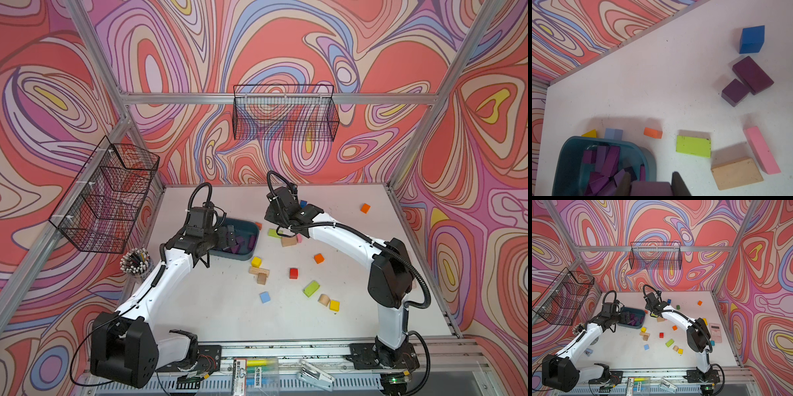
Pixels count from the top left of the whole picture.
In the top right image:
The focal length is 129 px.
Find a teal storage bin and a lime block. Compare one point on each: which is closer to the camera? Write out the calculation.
Teal storage bin: pixel (560, 160), depth ≈ 31.7 cm
Lime block: pixel (693, 146), depth ≈ 23.7 cm
Compare the depths: 23.7 < 31.7
Answer: lime block
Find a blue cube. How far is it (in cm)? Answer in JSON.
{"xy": [752, 39], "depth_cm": 22.1}
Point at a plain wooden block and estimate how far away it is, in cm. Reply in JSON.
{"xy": [736, 173], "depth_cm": 19.1}
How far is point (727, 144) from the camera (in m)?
0.23
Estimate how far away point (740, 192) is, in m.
0.21
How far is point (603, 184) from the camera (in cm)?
29.8
